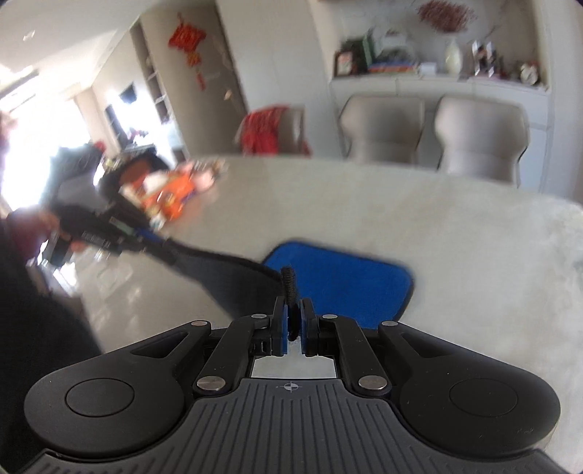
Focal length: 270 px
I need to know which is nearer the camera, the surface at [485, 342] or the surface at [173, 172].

surface at [485, 342]

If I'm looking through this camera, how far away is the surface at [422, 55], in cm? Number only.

122.5

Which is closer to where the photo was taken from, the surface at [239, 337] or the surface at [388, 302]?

surface at [239, 337]

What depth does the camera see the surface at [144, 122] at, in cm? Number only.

317.4

